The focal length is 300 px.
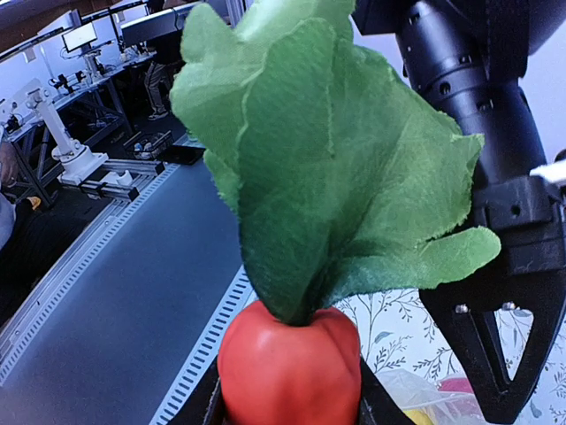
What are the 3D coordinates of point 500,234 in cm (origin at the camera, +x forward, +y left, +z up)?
(7.4, -6.4, -0.7)

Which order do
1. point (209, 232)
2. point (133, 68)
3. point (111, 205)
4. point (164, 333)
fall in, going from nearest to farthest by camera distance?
point (164, 333), point (209, 232), point (111, 205), point (133, 68)

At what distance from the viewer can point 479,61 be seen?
0.096m

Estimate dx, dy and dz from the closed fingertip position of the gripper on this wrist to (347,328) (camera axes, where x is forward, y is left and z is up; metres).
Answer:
(-0.019, -0.015, 0.021)

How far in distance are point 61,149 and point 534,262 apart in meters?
1.053

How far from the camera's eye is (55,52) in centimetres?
243.4

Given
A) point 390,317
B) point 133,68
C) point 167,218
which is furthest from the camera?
point 133,68

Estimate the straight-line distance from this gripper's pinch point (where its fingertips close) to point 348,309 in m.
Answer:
0.329

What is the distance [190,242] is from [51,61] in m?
3.660

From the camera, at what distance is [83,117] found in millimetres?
2961

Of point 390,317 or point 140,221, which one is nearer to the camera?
point 390,317

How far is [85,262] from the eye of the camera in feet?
1.800

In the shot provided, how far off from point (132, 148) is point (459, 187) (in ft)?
10.144

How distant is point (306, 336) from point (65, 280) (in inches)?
26.27

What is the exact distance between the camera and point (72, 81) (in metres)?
2.648

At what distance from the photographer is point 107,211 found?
68.0 centimetres

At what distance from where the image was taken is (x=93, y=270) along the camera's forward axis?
1.737ft

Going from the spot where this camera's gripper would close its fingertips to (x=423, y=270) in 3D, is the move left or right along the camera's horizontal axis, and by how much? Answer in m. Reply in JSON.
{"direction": "right", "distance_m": 0.034}

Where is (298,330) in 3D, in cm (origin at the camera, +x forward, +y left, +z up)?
(6.7, -0.3, -2.8)

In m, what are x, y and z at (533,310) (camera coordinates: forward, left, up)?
(0.077, -0.088, -0.035)

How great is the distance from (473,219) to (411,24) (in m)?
0.102

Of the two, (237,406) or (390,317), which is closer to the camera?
(237,406)

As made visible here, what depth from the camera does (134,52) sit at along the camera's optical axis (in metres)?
3.233

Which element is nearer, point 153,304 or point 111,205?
point 153,304

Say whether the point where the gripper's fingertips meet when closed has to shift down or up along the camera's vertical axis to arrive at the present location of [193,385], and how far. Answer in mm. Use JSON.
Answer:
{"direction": "down", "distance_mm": 180}

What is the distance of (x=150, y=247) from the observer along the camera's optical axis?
21.89 inches

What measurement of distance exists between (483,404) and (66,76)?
4.030 m
